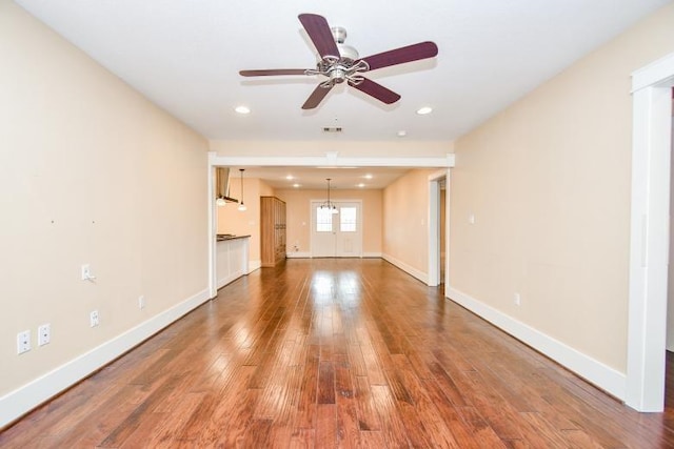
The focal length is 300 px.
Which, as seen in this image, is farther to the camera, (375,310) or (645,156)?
(375,310)

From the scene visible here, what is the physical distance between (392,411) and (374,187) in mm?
8584

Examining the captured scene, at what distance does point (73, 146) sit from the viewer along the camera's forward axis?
2.22m

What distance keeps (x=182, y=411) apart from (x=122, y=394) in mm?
550

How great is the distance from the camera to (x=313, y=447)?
1.59 m

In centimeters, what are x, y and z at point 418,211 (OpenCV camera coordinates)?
(174, -27, 646)

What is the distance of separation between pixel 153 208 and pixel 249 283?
10.3ft

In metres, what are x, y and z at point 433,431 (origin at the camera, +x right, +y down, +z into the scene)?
(0.54, 1.17, 1.71)

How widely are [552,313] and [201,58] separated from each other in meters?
3.62

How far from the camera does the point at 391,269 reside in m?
7.88

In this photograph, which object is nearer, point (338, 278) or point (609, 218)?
point (609, 218)

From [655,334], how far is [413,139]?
3459mm

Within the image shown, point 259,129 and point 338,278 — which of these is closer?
point 259,129

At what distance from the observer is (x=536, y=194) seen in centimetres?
287

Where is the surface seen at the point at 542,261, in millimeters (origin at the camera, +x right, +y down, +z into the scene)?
(1896, 339, 2793)

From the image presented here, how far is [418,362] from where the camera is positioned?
2.56m

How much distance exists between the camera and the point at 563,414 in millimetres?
1875

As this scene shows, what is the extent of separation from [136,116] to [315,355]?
9.31ft

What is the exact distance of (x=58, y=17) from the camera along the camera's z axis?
191cm

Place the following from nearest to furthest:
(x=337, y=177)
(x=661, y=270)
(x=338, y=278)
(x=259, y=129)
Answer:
(x=661, y=270)
(x=259, y=129)
(x=338, y=278)
(x=337, y=177)

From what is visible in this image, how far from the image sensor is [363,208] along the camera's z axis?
423 inches

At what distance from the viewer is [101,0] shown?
1.77 metres

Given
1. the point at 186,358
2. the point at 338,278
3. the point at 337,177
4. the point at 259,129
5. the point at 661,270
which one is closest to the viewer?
the point at 661,270
